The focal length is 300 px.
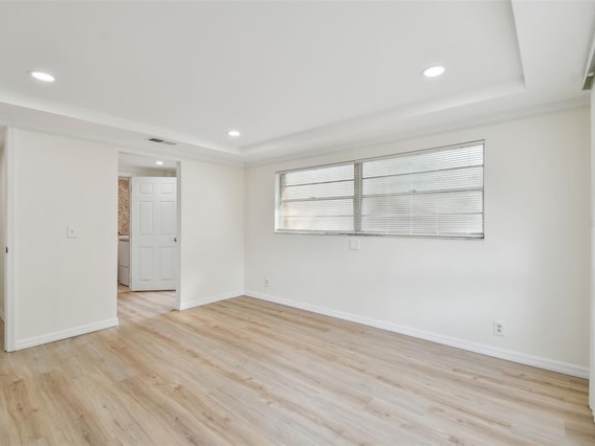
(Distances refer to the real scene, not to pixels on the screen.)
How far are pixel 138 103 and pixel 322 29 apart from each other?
1.92 m

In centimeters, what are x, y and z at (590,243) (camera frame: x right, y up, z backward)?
(236, -16, -251)

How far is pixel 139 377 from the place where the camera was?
98.2 inches

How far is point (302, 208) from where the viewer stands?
15.3 feet

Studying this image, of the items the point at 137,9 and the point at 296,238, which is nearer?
the point at 137,9

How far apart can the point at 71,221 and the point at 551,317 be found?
4.87 metres

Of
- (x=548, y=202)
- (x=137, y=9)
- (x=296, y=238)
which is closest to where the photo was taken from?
(x=137, y=9)

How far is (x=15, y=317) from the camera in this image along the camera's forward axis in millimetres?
2986

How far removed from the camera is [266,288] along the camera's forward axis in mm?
5002

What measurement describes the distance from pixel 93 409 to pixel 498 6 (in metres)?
3.45

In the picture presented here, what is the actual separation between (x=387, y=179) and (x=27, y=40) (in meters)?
3.39

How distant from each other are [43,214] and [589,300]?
203 inches

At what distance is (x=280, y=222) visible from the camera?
494 cm

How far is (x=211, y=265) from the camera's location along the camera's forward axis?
15.8 ft

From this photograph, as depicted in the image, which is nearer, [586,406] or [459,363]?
[586,406]

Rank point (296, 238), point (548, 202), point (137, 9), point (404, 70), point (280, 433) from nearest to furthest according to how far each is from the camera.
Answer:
1. point (137, 9)
2. point (280, 433)
3. point (404, 70)
4. point (548, 202)
5. point (296, 238)

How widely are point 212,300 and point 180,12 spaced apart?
407cm

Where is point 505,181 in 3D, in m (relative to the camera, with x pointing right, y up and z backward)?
(1.94, 0.39, -2.89)

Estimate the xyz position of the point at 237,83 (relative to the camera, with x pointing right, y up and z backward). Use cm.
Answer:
(-49, 112, -243)

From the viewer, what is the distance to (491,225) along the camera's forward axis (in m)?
2.96

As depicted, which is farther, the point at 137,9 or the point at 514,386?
the point at 514,386

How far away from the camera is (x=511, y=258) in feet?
9.38

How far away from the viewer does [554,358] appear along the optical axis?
8.76ft
